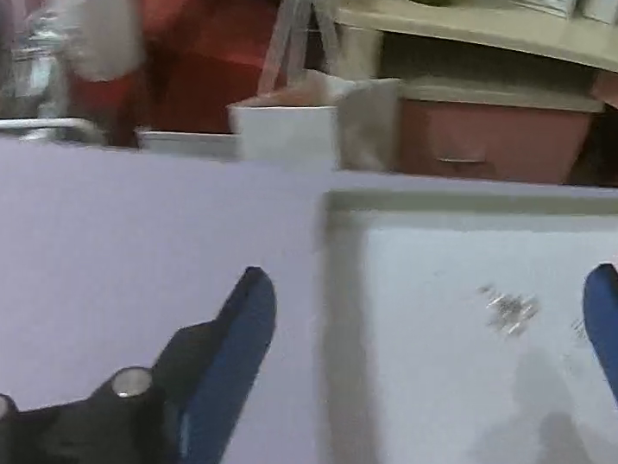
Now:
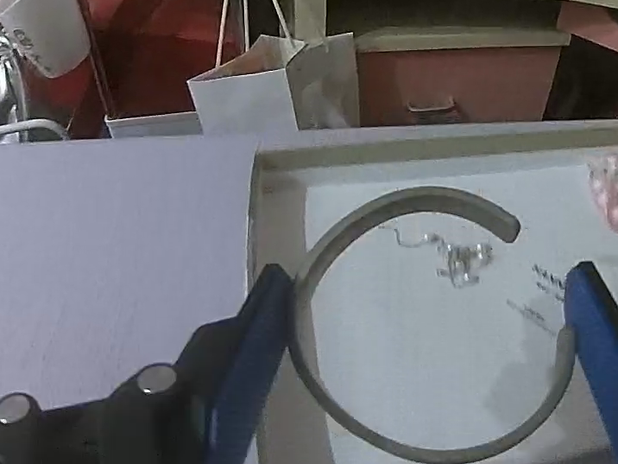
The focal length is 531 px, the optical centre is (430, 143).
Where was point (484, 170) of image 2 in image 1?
[532, 229]
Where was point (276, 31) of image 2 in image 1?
[323, 67]
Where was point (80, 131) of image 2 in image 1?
[116, 138]
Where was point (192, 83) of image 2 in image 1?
[237, 108]
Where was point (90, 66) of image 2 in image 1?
[137, 75]
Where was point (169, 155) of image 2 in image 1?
[228, 180]
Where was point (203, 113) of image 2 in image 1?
[245, 139]
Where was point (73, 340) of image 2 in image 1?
[124, 350]
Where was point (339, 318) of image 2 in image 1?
[395, 356]
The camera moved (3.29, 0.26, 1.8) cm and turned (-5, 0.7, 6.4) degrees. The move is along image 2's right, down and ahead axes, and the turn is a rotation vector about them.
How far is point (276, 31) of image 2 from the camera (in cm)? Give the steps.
In image 1: (323, 67)
Lens distortion: too large to triangulate
Depth by eye ≈ 59.9 cm
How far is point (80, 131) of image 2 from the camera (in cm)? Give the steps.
In image 1: (116, 138)
Lens distortion: too large to triangulate
Depth by eye ≈ 58.2 cm
